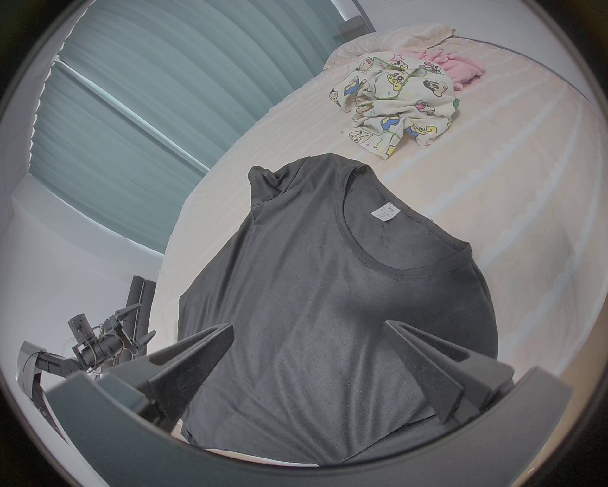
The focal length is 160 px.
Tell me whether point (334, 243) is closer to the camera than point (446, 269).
No.
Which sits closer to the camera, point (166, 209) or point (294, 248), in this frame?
Point (294, 248).
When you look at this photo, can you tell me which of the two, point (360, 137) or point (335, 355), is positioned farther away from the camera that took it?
Point (360, 137).
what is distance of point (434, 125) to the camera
Roughly 16.5 cm.
